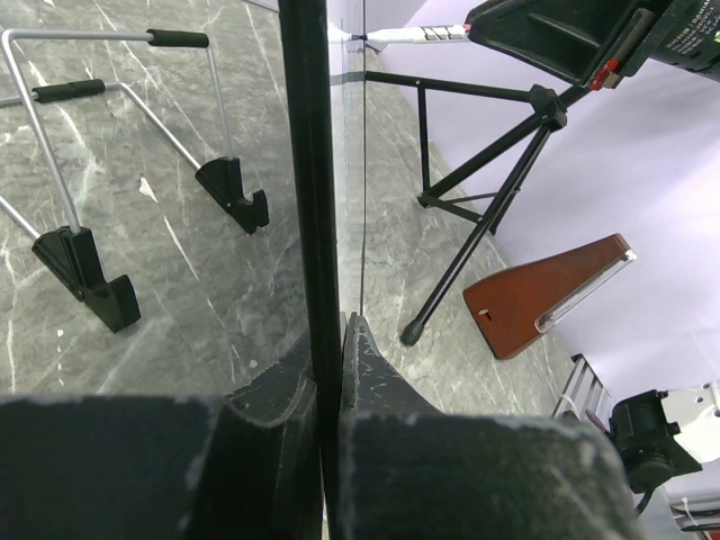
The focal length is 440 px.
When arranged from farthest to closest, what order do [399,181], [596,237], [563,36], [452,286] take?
[596,237]
[399,181]
[452,286]
[563,36]

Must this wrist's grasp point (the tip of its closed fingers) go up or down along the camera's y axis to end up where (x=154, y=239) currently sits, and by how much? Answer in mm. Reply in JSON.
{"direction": "up", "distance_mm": 43}

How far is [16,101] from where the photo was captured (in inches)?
12.17

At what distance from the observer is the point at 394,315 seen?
48.6 centimetres

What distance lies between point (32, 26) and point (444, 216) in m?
0.545

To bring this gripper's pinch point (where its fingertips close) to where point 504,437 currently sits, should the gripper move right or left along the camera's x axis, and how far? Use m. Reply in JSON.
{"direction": "right", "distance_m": 0.017}

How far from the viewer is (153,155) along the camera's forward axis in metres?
0.369

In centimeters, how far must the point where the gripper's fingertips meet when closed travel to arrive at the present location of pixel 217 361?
19.9

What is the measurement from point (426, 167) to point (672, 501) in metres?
0.684

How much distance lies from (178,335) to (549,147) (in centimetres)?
69.4

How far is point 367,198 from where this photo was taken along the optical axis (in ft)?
1.859

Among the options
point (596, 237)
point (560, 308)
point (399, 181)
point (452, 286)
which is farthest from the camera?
point (596, 237)

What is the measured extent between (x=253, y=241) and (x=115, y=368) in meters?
0.165

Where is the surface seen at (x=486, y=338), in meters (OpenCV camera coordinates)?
(0.173, 0.088, 0.595)

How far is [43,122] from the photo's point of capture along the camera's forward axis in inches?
12.42

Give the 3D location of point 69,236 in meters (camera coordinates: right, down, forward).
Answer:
(-0.167, -0.021, 0.251)

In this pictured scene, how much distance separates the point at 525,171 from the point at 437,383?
26.4 cm

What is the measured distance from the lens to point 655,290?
724 mm

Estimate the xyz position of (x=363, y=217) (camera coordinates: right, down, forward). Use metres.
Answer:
(0.007, -0.067, 0.537)

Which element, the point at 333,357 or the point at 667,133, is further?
the point at 667,133

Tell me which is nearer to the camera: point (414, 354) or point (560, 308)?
point (414, 354)

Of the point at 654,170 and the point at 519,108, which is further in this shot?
the point at 519,108

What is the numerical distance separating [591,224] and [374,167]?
1.328ft

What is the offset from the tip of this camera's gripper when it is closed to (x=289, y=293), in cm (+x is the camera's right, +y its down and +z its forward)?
(-5.6, 0.0, 24.8)

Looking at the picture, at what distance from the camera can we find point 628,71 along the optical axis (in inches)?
10.70

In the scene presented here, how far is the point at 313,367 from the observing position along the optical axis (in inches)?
3.63

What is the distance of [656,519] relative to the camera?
2.204ft
